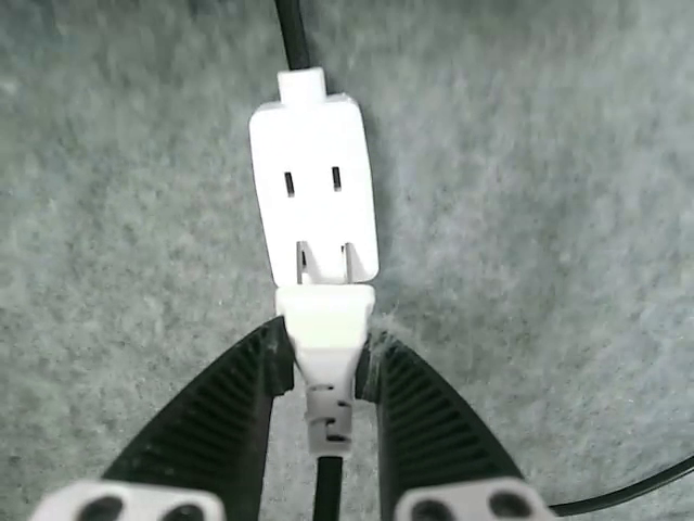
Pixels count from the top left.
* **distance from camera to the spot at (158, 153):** 0.14 m
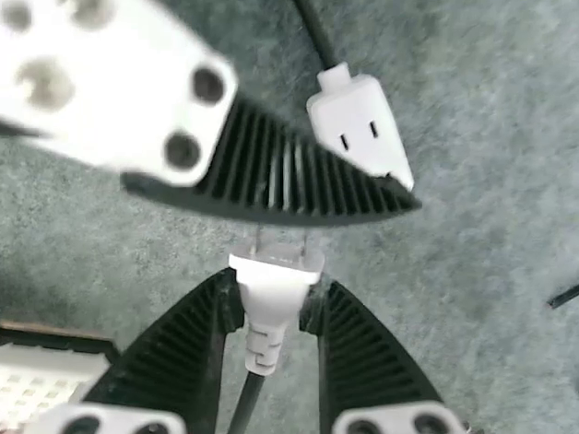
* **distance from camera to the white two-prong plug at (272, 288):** 0.11 m
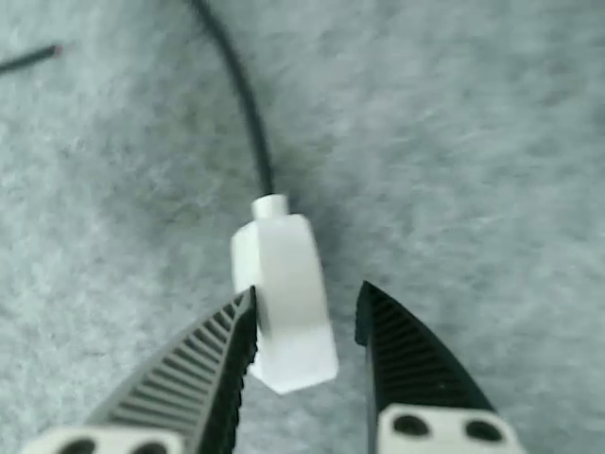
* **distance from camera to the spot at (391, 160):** 0.14 m
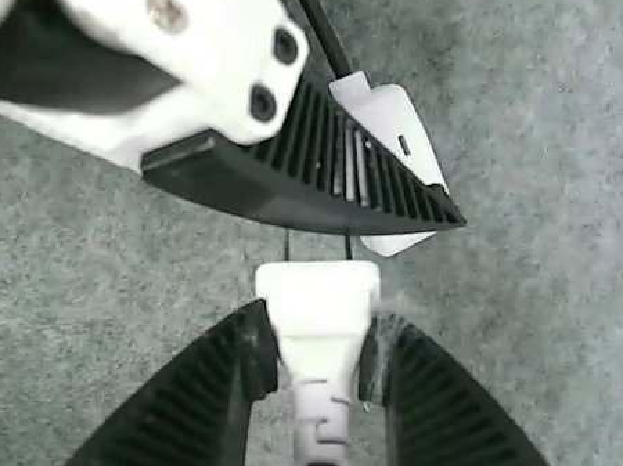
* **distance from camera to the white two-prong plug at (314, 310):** 0.12 m
